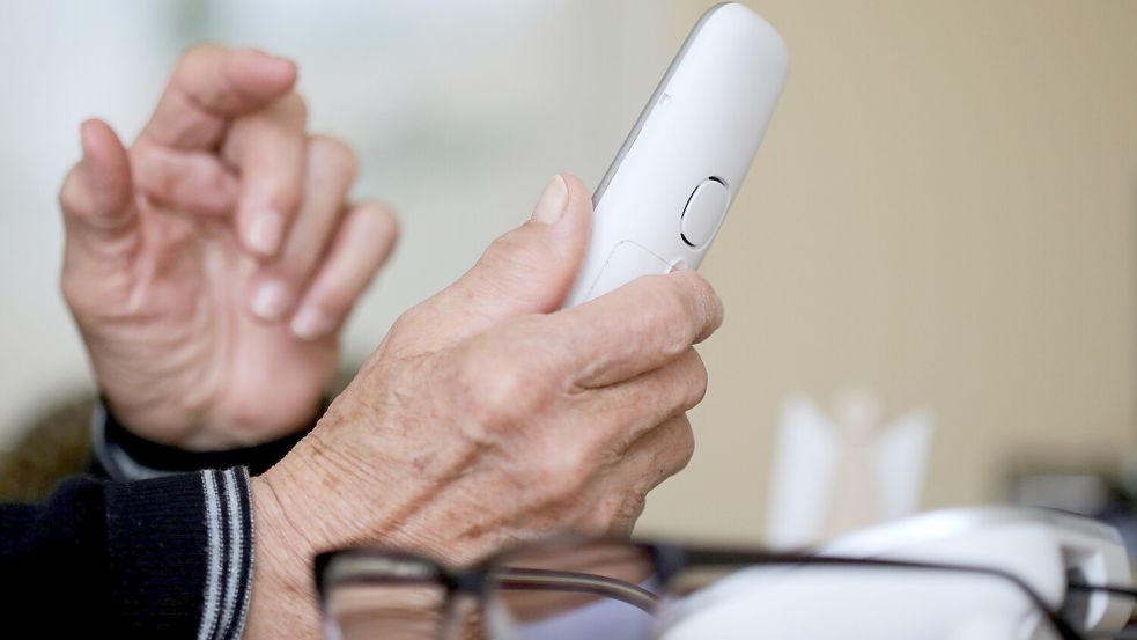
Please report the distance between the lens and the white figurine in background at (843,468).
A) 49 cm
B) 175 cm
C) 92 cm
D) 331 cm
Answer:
C
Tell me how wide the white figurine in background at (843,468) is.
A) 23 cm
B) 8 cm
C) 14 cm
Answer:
B
